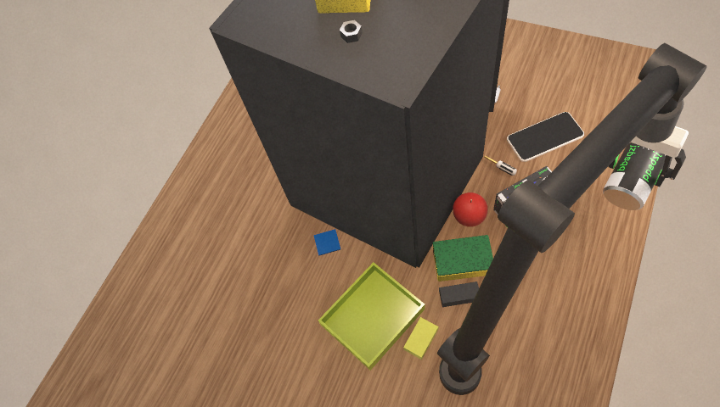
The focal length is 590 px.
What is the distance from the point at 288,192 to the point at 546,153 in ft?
1.845

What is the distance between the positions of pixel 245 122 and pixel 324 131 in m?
0.568

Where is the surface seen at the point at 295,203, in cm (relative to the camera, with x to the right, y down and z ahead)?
(-13.9, -0.1, 126.9)

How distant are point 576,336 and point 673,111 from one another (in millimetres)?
449

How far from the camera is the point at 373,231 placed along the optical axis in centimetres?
115.9

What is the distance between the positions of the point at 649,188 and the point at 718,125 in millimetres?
1457

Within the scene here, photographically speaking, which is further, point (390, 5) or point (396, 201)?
point (396, 201)

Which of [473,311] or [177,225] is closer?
[473,311]

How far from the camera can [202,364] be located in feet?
3.793

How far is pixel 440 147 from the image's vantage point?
0.945 meters

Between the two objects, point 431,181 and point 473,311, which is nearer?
point 473,311

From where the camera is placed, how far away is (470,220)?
1.185m

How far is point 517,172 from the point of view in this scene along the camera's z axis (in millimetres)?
1277

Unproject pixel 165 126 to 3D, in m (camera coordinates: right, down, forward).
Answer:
(-0.823, -0.326, 2.522)

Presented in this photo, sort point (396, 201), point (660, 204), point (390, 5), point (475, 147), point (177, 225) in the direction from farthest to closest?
point (660, 204)
point (177, 225)
point (475, 147)
point (396, 201)
point (390, 5)

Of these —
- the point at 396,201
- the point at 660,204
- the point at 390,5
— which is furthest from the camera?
the point at 660,204

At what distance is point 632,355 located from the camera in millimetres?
1879

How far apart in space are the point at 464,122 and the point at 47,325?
5.988 feet

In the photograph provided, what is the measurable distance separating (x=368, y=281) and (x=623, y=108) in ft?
2.000

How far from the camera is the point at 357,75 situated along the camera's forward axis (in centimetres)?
77.0

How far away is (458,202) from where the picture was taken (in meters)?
1.195

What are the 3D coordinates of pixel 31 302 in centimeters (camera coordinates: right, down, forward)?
(-121.5, 36.6, 220.2)

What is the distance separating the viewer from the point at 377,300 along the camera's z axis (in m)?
1.174
